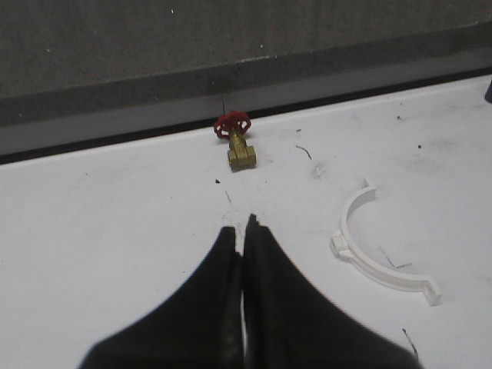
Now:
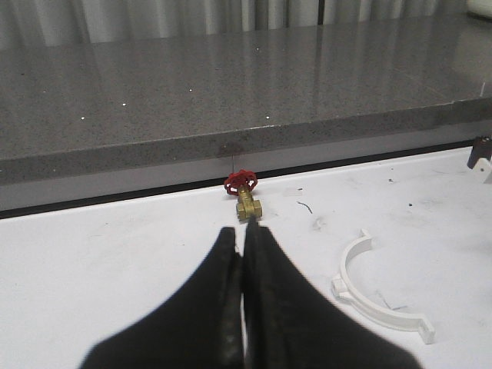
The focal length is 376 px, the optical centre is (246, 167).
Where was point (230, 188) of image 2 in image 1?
[220, 132]
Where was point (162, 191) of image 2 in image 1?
[145, 134]
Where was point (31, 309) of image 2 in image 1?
[9, 273]
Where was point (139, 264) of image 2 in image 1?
[123, 220]
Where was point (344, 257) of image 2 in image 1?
[346, 210]
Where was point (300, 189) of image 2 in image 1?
[298, 130]
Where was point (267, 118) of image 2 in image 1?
[262, 46]
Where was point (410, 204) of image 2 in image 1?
[419, 146]
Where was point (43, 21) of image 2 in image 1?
out of view
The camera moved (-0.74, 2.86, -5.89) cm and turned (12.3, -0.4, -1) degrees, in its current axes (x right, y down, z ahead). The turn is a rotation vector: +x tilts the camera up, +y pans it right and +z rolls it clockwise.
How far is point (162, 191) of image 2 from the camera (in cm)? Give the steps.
Same point in image 1: (145, 134)
Lens distortion: small
With the camera's turn undone = (145, 134) rotated by (-12.3, 0.4, 1) degrees = (147, 213)
Disparity in y = 213 − 191 = 22 px
Pixels from centre = 213 − 167 = 46 px
Depth = (focal length × move down − pixels from centre × move ahead) ÷ disparity = (376 × 2.86 − 46 × (-5.89)) ÷ 22 = (1075.36 − (-270.94)) ÷ 22 = 1346.3 ÷ 22 = 61.2 cm
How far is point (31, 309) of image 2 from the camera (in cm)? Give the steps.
Same point in image 1: (9, 273)
Lens distortion: small
With the camera's turn undone = (9, 273) rotated by (-12.3, 0.4, 1) degrees = (-11, 362)
Disparity in y = 362 − 309 = 53 px
Pixels from centre = 362 − 167 = 195 px
Depth = (focal length × move down − pixels from centre × move ahead) ÷ disparity = (376 × 2.86 − 195 × (-5.89)) ÷ 53 = (1075.36 − (-1148.55)) ÷ 53 = 2223.91 ÷ 53 = 42.0 cm
